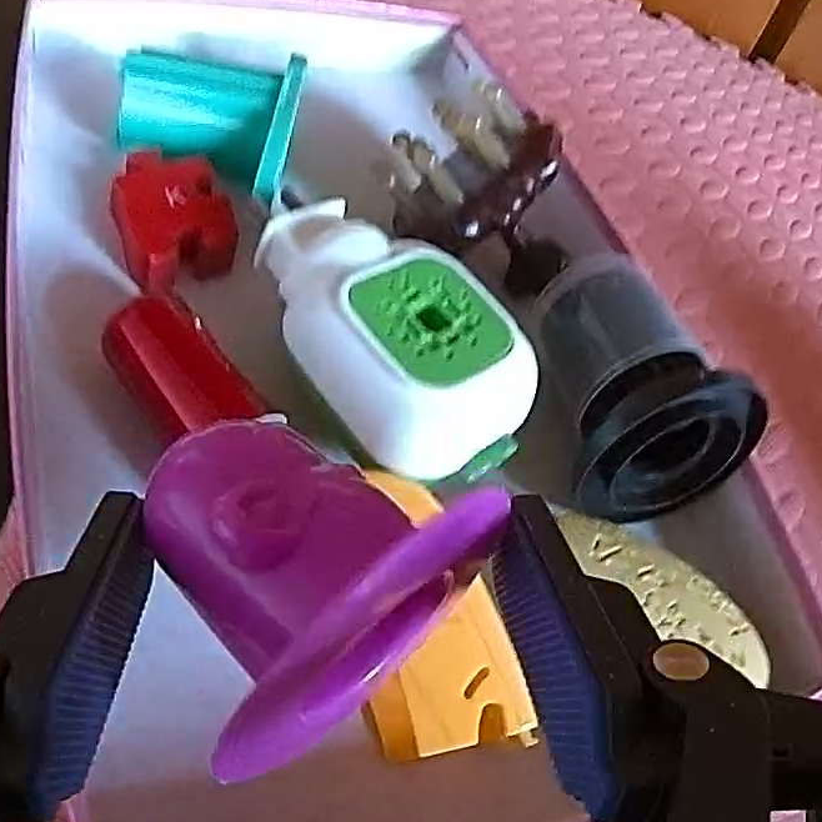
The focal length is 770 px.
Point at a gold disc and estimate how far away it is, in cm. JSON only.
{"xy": [677, 610], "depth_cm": 15.7}
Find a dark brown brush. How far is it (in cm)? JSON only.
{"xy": [499, 185], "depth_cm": 21.3}
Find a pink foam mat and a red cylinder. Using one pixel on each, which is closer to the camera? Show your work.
Pink foam mat: pixel (802, 235), depth ≈ 35.8 cm
Red cylinder: pixel (178, 366), depth ≈ 17.6 cm
Depths: 17.6 < 35.8
Closer: red cylinder
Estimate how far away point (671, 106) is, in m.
0.405
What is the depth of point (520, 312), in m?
0.249
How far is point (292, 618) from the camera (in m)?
0.094
